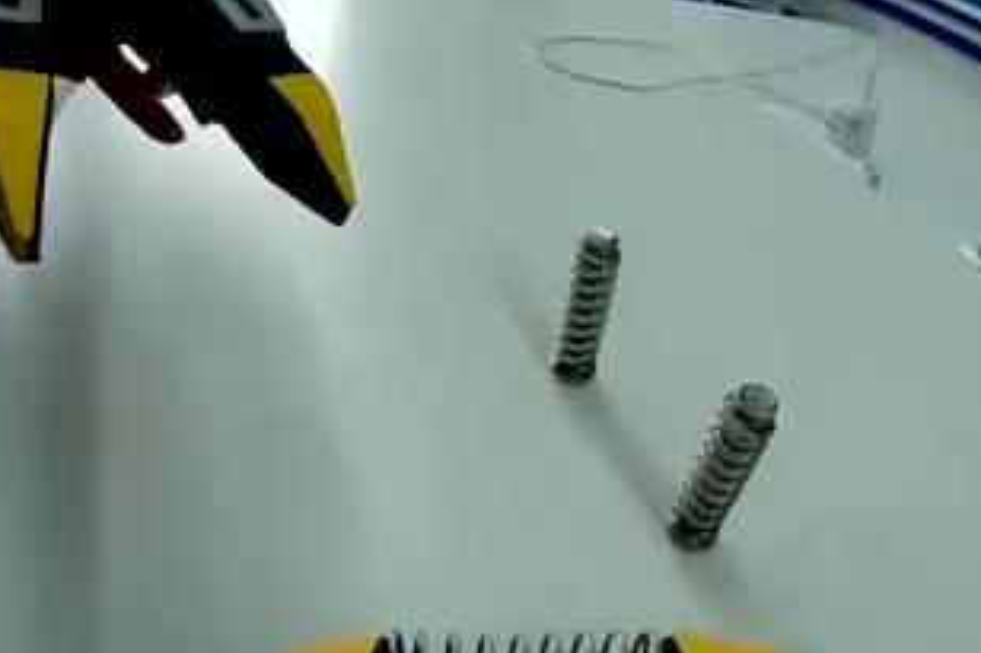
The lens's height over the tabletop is 0.165 metres.
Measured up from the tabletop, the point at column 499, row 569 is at 0.000 metres.
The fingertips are 0.039 metres off the tabletop.
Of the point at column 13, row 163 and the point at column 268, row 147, the point at column 13, row 163 is higher.
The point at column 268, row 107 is 0.094 metres above the tabletop.
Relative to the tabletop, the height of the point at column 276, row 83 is 0.101 metres.
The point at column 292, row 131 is 0.090 metres above the tabletop.
